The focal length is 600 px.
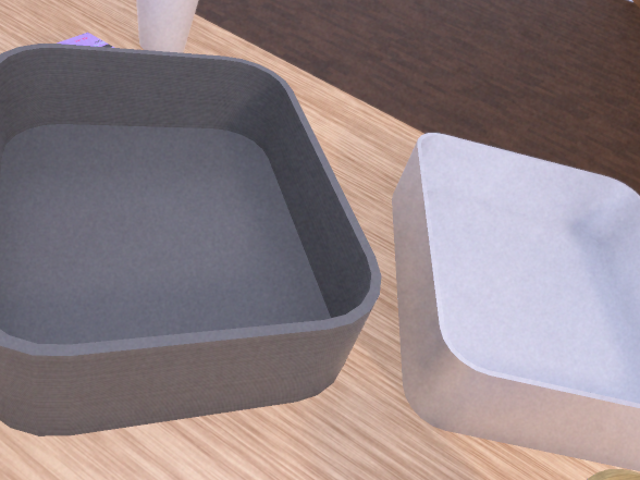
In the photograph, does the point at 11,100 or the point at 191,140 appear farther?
the point at 191,140

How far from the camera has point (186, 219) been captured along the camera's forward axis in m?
0.47

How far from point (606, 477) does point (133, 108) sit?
1.424ft

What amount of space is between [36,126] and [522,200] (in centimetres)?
44.3

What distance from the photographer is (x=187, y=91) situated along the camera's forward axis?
52.1 centimetres

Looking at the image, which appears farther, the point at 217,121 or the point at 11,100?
the point at 217,121

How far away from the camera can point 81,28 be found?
0.63 meters

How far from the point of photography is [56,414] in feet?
1.03

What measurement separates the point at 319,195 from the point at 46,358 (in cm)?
22.6

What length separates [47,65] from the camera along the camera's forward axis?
46.2 cm

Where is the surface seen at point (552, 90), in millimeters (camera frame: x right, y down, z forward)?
(1036, -667, 2697)

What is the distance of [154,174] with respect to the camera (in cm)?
49.1

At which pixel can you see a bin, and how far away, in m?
(151, 242), 0.439 m

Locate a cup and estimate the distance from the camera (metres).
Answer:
[165,4], 0.583 metres

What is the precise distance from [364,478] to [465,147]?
0.30m

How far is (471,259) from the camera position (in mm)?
522

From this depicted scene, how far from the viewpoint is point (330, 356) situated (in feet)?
1.17

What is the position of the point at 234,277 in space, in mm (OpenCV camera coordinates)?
(-62, 26, 437)
